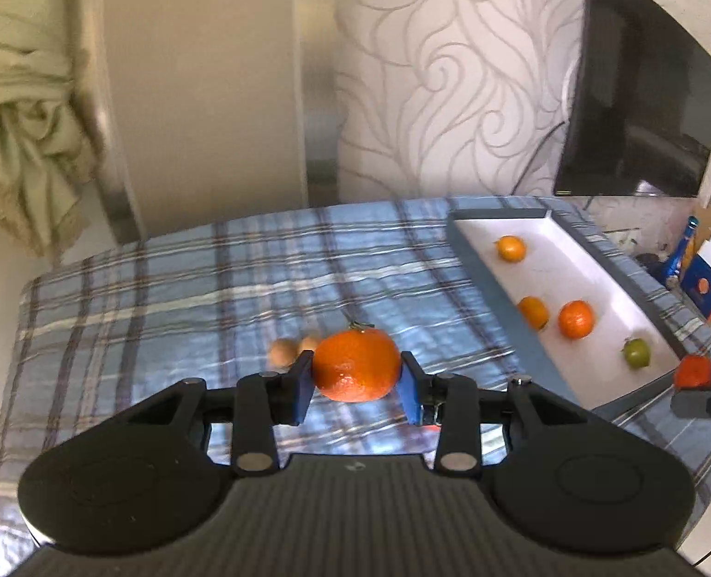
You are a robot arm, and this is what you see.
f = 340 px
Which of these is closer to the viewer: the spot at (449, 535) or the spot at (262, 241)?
Pretty sure it's the spot at (449, 535).
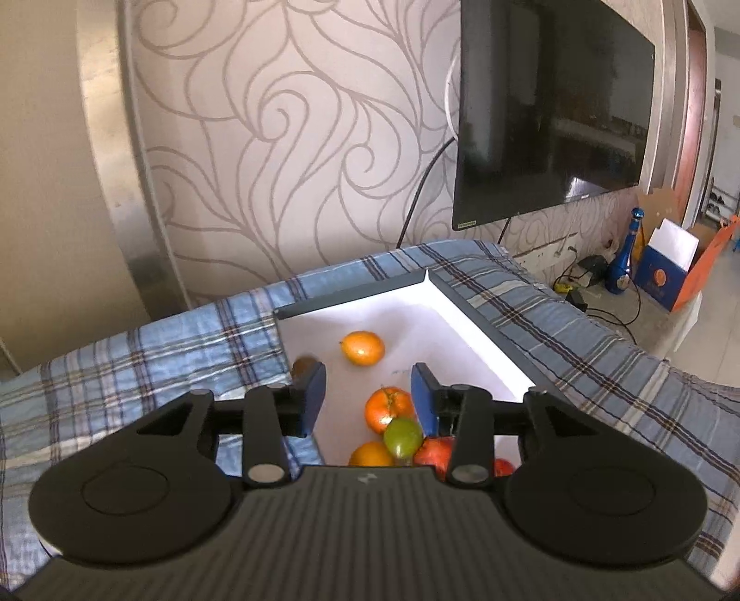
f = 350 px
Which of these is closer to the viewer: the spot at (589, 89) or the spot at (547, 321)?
Pretty sure it's the spot at (547, 321).
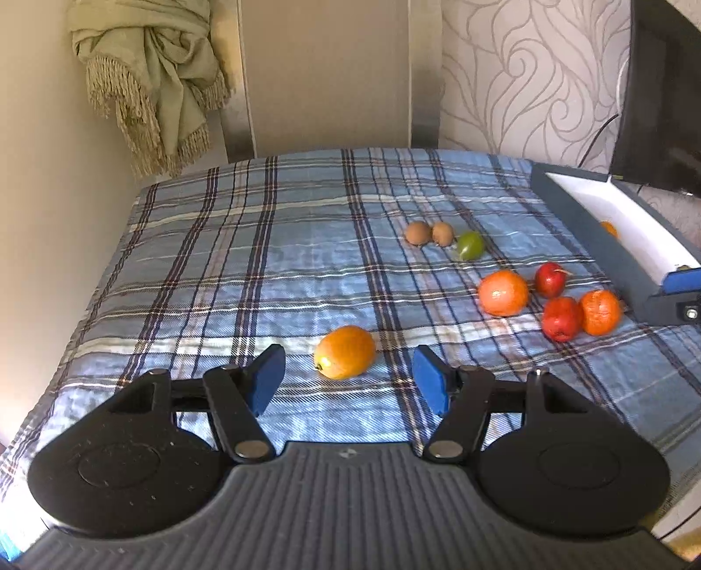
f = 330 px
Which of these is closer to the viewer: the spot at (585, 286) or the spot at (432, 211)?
Pretty sure it's the spot at (585, 286).
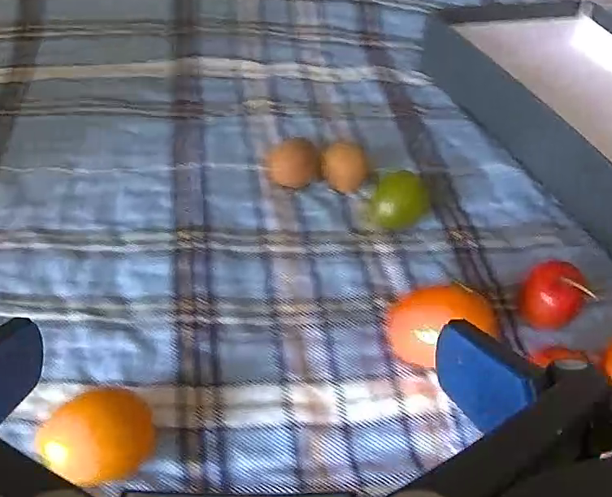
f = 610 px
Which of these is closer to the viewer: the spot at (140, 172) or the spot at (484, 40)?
Pretty sure it's the spot at (140, 172).
